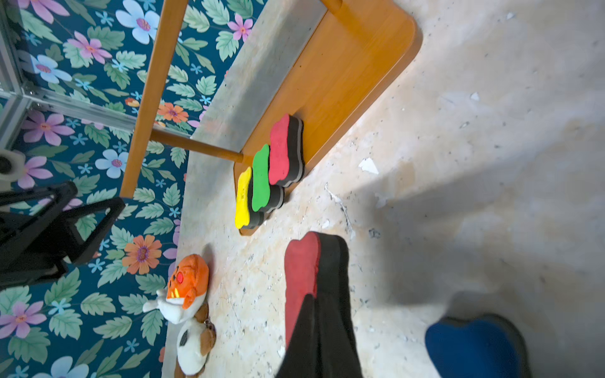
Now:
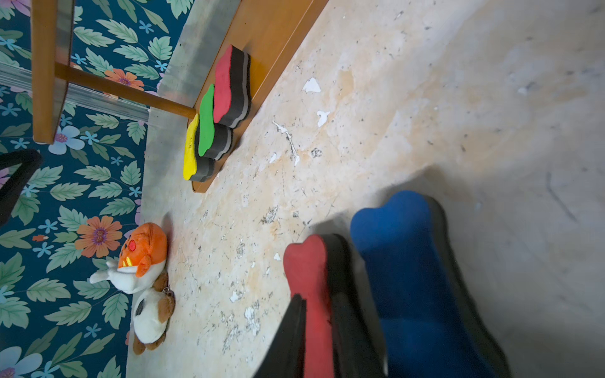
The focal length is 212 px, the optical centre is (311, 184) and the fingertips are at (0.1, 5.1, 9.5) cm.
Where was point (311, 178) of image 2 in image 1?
[368, 257]
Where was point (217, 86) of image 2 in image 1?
[273, 149]
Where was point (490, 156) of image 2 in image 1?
[574, 296]
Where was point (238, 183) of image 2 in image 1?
[287, 237]
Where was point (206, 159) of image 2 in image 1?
[258, 212]
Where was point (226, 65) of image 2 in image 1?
[283, 132]
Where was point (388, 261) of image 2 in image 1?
out of view
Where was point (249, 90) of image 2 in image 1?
[303, 155]
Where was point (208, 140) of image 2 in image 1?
[264, 199]
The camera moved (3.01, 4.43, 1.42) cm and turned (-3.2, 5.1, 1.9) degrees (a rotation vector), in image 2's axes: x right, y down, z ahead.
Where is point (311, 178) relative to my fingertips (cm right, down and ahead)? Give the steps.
Match in image 1: (368, 257)
Lens distortion: small, but non-square pixels can throw off triangulation
Depth by eye ≈ 14.8 cm
Right of the camera = (x - centre x) * depth / focal length = (311 - 311) * 14.8 / 212 = 0.0 cm
Down from the camera = (y - centre y) * depth / focal length = (178 - 184) * 14.8 / 212 = -0.4 cm
Offset = (right, down, depth) - fingertips = (0.0, -0.4, 14.8) - (0.1, 5.1, 9.5) = (-0.1, -5.5, 5.3) cm
If I closed now, would that point be between the fingertips? no
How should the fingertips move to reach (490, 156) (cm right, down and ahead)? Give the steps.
Match in image 1: (574, 296)
Lens distortion: small
With the camera's turn undone = (574, 296) rotated by (3.2, -5.1, -1.9) degrees = (528, 264)
Disparity in y = 264 - 156 = 108 px
Pixels from centre = 264 - 184 = 80 px
Depth = (focal length * move down - pixels from centre * move ahead) / disparity = (212 * 4.43 - 80 * 1.42) / 108 = (939.16 - 113.6) / 108 = 825.56 / 108 = 7.6 cm
Right of the camera = (x - centre x) * depth / focal length = (490 - 311) * 7.6 / 212 = 6.4 cm
Down from the camera = (y - centre y) * depth / focal length = (156 - 184) * 7.6 / 212 = -1.0 cm
Offset = (right, down, depth) - fingertips = (6.4, -1.0, 7.6) - (0.1, 5.1, 9.5) = (6.3, -6.1, -1.9) cm
If I closed now, would that point be between the fingertips? no
